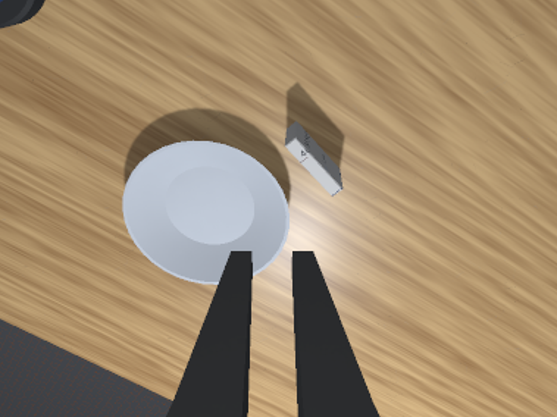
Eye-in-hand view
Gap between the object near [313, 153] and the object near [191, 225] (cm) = 2.9
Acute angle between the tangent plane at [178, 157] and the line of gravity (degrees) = 56
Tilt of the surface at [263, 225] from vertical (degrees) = 58
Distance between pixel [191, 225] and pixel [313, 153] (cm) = 14.4
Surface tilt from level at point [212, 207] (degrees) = 0
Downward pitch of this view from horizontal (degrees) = 59
